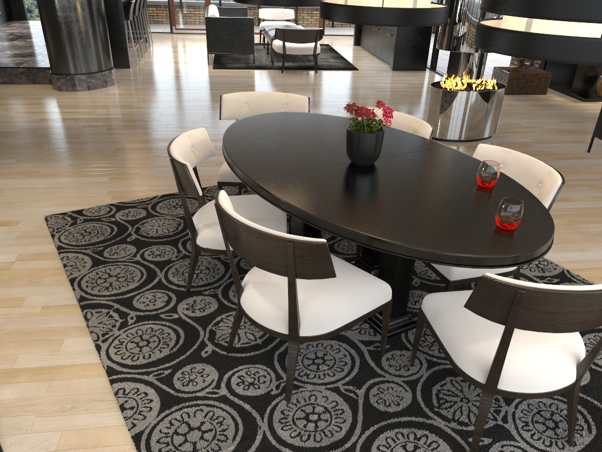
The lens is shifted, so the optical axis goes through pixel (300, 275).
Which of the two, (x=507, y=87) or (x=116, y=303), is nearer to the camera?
(x=116, y=303)

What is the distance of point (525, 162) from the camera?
2.65 meters

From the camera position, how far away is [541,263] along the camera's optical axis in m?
3.31

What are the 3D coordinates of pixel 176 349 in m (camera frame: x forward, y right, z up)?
(2.49, -0.60, -0.35)

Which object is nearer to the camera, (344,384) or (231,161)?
(344,384)

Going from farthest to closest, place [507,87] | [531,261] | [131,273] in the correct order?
1. [507,87]
2. [131,273]
3. [531,261]

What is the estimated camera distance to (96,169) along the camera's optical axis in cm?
454

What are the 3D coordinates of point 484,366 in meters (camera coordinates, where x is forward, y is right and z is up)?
(1.89, 0.67, -0.33)

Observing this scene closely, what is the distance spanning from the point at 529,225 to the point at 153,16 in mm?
12539

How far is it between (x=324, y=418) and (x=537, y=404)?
93 centimetres

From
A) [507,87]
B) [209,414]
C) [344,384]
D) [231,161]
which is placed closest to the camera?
[209,414]

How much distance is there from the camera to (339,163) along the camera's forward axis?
2.57m

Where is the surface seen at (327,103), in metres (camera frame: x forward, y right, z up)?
(6.85, 0.35, 2.27)

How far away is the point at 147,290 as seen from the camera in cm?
291

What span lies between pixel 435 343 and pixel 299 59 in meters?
8.39

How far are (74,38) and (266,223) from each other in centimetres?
561

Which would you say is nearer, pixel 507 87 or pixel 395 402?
pixel 395 402

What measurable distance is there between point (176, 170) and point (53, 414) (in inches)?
47.9

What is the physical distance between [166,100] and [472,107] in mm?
3815

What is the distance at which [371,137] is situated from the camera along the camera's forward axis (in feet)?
8.03

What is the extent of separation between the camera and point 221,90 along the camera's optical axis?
7.31 metres

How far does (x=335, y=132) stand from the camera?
3.04 m

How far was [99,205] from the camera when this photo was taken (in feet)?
12.8
